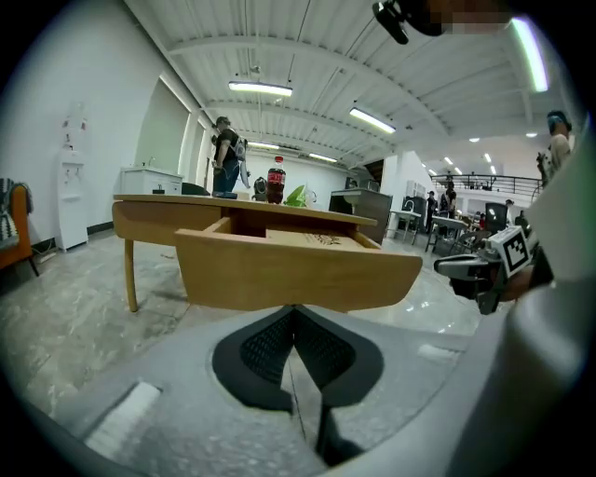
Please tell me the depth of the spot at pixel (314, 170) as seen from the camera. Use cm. 556.2
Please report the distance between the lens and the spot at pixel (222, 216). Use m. 0.316
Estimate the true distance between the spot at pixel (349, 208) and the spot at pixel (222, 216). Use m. 2.205
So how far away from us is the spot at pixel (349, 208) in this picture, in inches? 86.5
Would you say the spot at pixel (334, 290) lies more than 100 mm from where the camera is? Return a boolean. True
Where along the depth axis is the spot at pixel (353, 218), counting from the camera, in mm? 336
